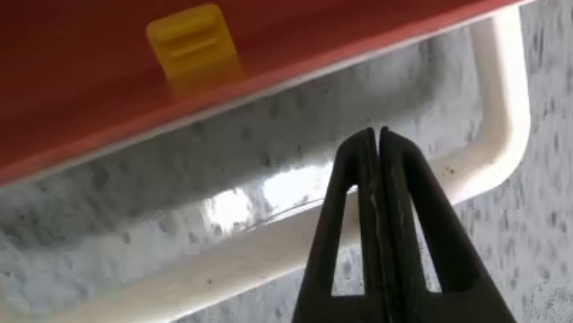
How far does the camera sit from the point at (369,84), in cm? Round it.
15 cm
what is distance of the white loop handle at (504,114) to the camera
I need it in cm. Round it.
13 cm
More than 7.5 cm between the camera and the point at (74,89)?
yes
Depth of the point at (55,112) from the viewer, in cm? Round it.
12 cm
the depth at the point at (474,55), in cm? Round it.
13 cm
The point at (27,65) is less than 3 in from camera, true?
no
